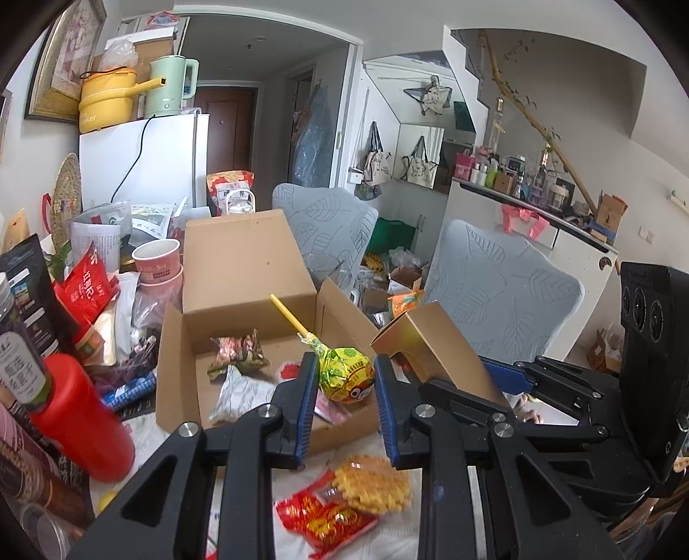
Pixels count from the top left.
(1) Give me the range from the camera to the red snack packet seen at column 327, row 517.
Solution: It's roughly 0.20 m from the lens.
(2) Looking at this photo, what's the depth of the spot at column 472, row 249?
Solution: Its depth is about 0.66 m.
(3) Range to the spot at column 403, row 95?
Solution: Approximately 1.81 m.
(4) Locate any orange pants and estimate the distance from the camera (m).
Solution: I don't see the orange pants anywhere in the frame.
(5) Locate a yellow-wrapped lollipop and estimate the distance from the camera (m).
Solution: column 345, row 371, 0.11 m
